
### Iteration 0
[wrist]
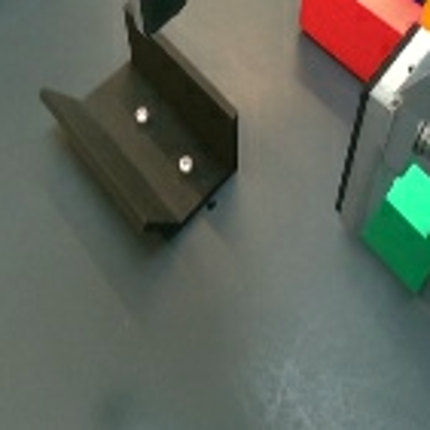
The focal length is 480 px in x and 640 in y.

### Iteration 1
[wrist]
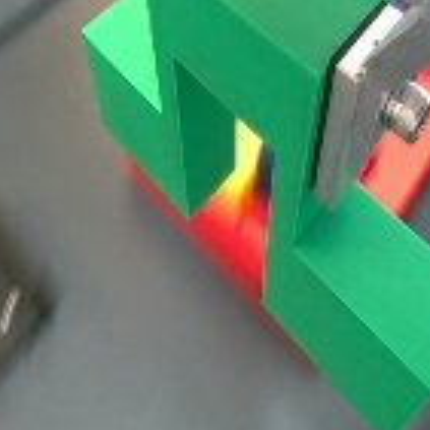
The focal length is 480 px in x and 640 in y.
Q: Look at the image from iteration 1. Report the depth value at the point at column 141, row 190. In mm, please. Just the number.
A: 470
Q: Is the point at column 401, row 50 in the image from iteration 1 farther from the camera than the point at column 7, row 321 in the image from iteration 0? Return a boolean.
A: false
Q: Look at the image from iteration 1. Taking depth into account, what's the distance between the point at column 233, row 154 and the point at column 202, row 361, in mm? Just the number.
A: 219
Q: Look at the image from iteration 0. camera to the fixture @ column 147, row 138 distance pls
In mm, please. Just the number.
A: 364
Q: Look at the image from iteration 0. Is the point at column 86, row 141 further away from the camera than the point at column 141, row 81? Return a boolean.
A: false
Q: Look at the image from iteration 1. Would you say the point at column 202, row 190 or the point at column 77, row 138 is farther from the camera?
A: point at column 77, row 138
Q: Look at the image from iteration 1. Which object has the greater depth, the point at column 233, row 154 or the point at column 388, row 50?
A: point at column 233, row 154
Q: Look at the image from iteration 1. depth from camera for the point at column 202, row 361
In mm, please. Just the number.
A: 399
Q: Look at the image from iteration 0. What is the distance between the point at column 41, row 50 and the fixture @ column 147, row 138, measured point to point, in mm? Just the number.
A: 129
